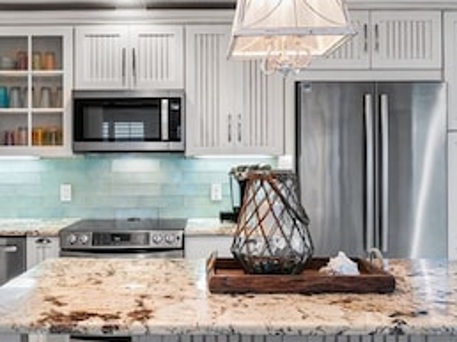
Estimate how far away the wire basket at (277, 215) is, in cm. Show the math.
Opposite edges: (271, 169), (271, 274)
Physical size ~ 31.8 cm
Apparent size = 274 - 169 = 105 px
Focal length ~ 560 px
Depth = focal length * physical size / apparent size = 560 * 31.8 / 105 = 169.6 cm
